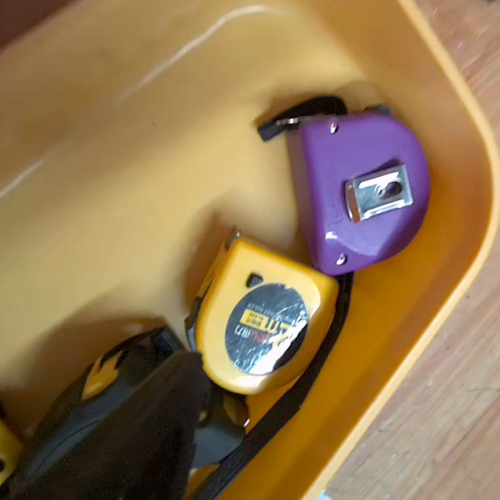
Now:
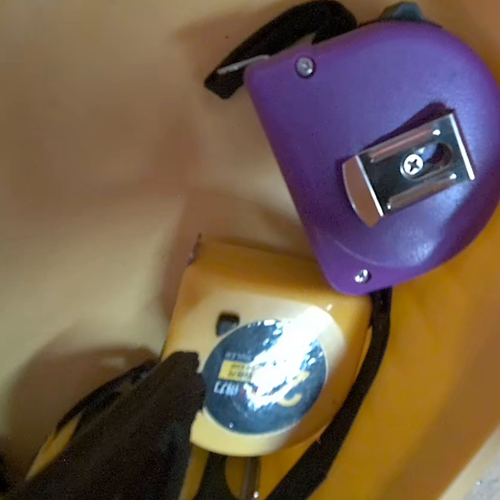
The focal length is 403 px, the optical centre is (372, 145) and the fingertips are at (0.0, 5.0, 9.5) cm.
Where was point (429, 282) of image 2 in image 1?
[375, 275]
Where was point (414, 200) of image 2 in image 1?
[379, 212]
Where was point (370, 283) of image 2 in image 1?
[345, 266]
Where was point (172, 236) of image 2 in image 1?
[203, 230]
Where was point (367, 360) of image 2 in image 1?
[332, 327]
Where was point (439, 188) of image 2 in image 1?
[393, 208]
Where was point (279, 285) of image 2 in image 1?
[288, 261]
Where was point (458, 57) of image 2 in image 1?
[408, 137]
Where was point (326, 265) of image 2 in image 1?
[320, 251]
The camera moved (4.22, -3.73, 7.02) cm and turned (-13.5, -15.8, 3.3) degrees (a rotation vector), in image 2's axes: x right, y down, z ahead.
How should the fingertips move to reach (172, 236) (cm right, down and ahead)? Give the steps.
In image 1: (203, 230)
Lens distortion: small
Corrected for the turn = (203, 230) rotated by (13.5, 15.8, -3.3) degrees = (327, 136)
Shift in x = 327 - 172 = 155 px
Pixels from centre = 327 - 372 = -45 px
Depth = (focal length · move right - pixels from centre · move ahead) / shift = (403 · 4.22 - (-45) · 7.02) / 155 = (1700.66 - (-315.9)) / 155 = 2016.56 / 155 = 13.0 cm
Right of the camera = (x - centre x) · depth / focal length = (172 - 372) · 13.0 / 403 = -6.5 cm
Down from the camera = (y - centre y) · depth / focal length = (236 - 145) · 13.0 / 403 = 2.9 cm
Offset = (right, down, depth) - fingertips = (-6.5, 2.9, 13.0) - (0.0, 5.0, 9.5) = (-6.5, -2.1, 3.5) cm
Between the fingers? no
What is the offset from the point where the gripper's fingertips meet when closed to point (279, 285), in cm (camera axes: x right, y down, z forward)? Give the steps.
In image 1: (288, 261)
Lens distortion: small
Corrected for the turn = (288, 261) rotated by (13.5, 15.8, -3.3) degrees = (406, 163)
Shift in x = 406 - 279 = 127 px
Pixels from centre = 406 - 372 = 34 px
Depth = (focal length · move right - pixels from centre · move ahead) / shift = (403 · 4.22 - 34 · 7.02) / 127 = (1700.66 - 238.68) / 127 = 1461.98 / 127 = 11.5 cm
Right of the camera ≈ -2.7 cm
Down from the camera ≈ 3.8 cm
Offset = (right, down, depth) - fingertips = (-2.7, 3.8, 11.5) - (0.0, 5.0, 9.5) = (-2.7, -1.2, 2.0) cm
Between the fingers? no
